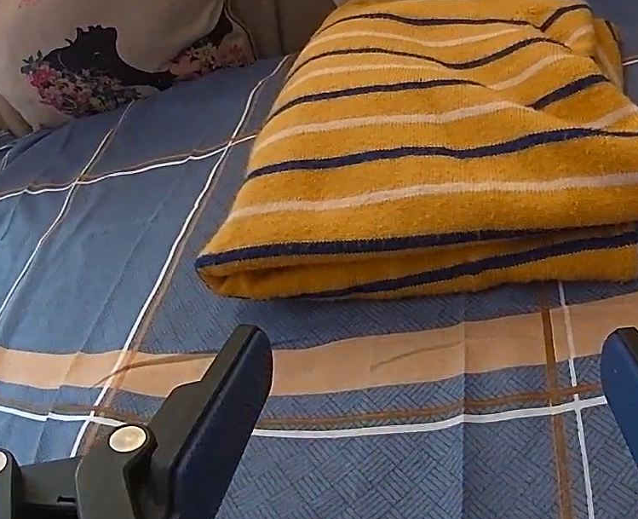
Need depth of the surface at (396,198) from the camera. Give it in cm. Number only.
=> 21.2
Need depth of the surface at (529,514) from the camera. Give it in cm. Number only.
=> 14.7
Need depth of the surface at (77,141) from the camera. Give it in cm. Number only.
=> 54.1
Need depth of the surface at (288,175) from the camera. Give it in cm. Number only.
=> 24.0
